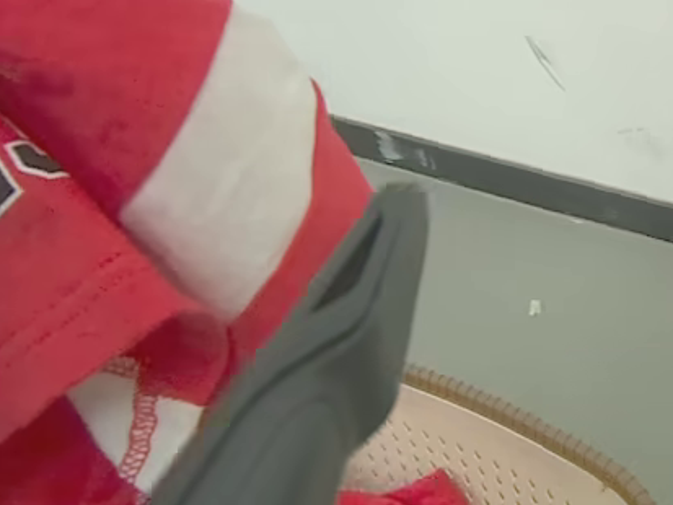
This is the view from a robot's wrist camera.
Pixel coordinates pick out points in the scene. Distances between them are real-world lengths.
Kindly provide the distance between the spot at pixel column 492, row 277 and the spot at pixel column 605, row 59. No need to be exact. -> Just about 22 centimeters.
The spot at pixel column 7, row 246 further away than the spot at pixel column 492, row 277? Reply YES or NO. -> NO
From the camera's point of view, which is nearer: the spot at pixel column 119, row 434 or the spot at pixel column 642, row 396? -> the spot at pixel column 119, row 434
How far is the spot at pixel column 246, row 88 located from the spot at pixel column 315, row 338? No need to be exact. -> 11 centimeters
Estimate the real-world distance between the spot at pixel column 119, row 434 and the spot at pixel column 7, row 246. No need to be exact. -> Roughly 6 centimeters.
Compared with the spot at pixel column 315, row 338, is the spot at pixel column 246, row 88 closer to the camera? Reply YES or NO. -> NO
